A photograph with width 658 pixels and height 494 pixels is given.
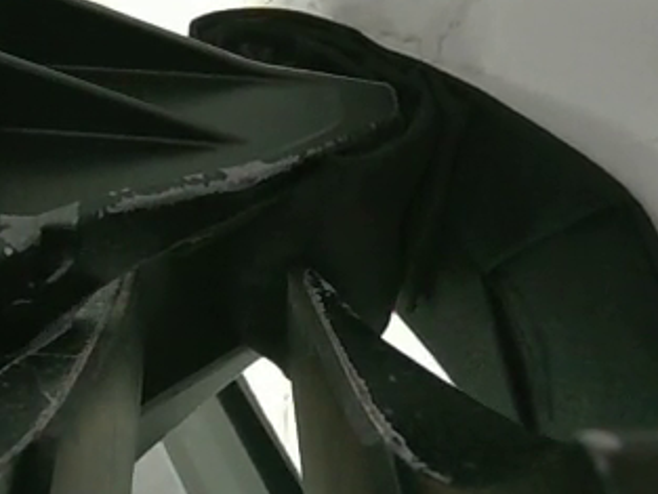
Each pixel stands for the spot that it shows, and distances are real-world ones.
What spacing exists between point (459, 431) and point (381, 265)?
89 mm

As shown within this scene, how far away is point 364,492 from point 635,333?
0.254ft

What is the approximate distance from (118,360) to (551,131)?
0.262 ft

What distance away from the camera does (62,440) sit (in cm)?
7.6

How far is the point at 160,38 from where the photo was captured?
15.7 centimetres

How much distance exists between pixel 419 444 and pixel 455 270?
9.1cm

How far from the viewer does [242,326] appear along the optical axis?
156mm

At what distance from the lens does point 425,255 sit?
6.66 inches

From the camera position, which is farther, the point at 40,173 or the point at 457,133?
the point at 457,133

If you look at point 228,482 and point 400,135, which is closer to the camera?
point 400,135

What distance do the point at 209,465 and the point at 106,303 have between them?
0.923 feet

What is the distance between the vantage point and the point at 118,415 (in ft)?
0.348

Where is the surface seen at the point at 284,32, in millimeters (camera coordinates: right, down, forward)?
(-10, -48, 181)

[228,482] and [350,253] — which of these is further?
[228,482]

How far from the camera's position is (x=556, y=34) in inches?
5.18

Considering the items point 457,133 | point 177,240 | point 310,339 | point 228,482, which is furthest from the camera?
point 228,482

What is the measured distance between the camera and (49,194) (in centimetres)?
12.8

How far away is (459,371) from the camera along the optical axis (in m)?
0.175

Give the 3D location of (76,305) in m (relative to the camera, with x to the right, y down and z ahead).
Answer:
(-0.037, 0.009, 0.118)

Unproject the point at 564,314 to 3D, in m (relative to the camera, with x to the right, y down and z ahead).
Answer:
(0.039, 0.011, 0.145)

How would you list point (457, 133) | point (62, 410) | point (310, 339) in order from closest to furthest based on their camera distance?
1. point (62, 410)
2. point (310, 339)
3. point (457, 133)

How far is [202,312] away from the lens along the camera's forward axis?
0.150m
